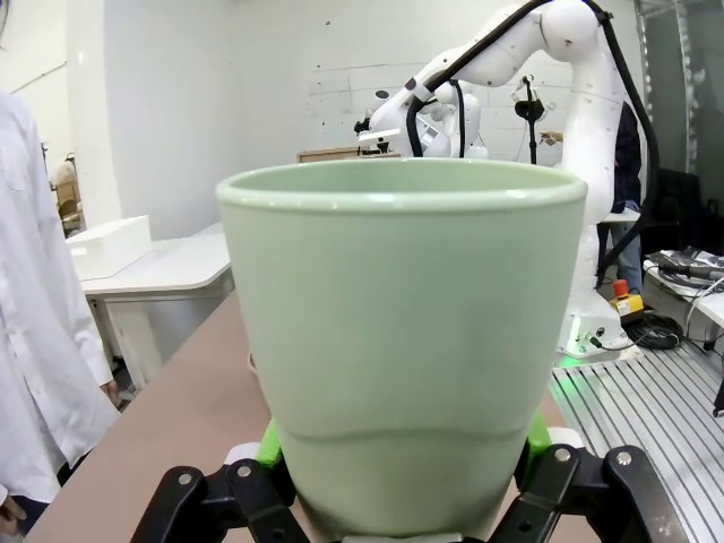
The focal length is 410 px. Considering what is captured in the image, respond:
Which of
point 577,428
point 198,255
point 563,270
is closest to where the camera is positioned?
point 563,270

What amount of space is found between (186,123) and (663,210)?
3.201 metres

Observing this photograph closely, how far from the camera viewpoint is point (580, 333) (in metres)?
0.781

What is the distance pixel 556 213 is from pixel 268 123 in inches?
144.56

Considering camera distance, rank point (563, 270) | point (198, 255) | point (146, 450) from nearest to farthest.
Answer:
point (563, 270), point (146, 450), point (198, 255)

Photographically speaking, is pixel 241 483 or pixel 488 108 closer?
pixel 241 483

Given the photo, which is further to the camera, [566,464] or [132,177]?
[132,177]

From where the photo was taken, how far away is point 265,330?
7.4cm

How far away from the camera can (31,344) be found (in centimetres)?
48.8

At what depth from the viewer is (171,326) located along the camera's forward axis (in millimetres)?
2169

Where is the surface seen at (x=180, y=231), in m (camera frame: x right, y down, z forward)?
(-1.094, -0.284, 2.287)

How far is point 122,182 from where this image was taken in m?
1.724

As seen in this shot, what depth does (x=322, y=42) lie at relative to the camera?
3.116 meters

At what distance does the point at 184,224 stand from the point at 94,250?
1.189 metres

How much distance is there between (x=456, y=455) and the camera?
77 millimetres

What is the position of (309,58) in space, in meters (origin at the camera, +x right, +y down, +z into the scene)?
(-0.460, -1.896, 3.167)

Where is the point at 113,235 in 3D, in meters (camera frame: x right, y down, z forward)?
(-0.867, -0.149, 1.243)

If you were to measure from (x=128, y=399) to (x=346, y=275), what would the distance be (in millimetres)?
2486

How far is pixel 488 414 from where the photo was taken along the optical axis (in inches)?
2.92

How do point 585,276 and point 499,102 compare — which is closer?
point 585,276

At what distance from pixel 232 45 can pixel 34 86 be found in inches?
76.89

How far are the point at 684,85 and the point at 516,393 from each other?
3.937 meters

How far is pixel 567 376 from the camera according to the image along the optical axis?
740mm
